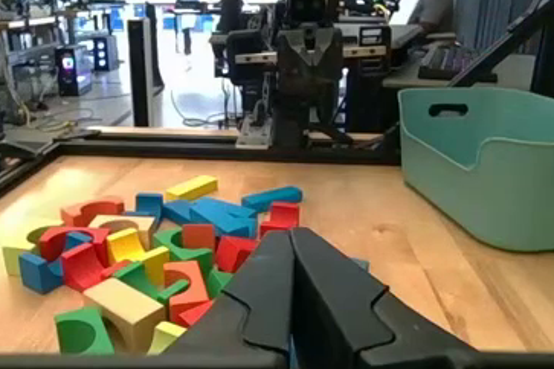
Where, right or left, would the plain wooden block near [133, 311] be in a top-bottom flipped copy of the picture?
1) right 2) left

2

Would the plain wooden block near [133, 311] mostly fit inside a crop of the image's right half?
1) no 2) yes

1

